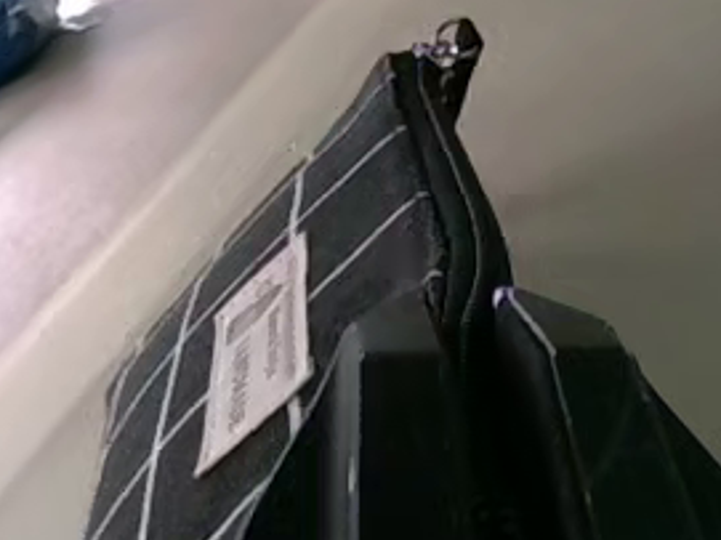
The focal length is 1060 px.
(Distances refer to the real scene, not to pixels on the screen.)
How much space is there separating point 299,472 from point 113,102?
1.441 feet

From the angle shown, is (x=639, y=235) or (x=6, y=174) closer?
(x=639, y=235)

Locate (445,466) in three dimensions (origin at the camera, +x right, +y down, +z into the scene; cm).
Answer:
(0.5, 1.3, 6.8)

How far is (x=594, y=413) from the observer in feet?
0.24

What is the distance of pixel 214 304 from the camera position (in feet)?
0.62

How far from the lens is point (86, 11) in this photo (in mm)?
691

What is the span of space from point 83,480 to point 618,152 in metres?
0.15

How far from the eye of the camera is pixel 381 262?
139mm

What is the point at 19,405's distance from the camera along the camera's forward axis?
0.28 m

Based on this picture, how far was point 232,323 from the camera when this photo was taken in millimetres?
176

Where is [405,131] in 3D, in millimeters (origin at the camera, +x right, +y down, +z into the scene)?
(7, -21, 164)

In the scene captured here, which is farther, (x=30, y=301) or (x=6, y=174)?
(x=6, y=174)

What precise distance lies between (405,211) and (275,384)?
0.098 ft

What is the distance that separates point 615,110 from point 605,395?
219 mm

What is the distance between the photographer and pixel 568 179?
260 millimetres

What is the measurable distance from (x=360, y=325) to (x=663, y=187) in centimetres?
17.3

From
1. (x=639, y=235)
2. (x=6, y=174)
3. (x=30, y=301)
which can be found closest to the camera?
(x=639, y=235)

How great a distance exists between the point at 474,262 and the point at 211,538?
1.91 inches

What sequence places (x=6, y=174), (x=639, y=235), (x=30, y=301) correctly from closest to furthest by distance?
(x=639, y=235)
(x=30, y=301)
(x=6, y=174)

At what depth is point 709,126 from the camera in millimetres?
253

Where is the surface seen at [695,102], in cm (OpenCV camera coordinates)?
(8.5, -4.2, 26.6)

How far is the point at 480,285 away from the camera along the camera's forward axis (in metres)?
0.12

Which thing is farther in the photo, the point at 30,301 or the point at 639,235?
the point at 30,301
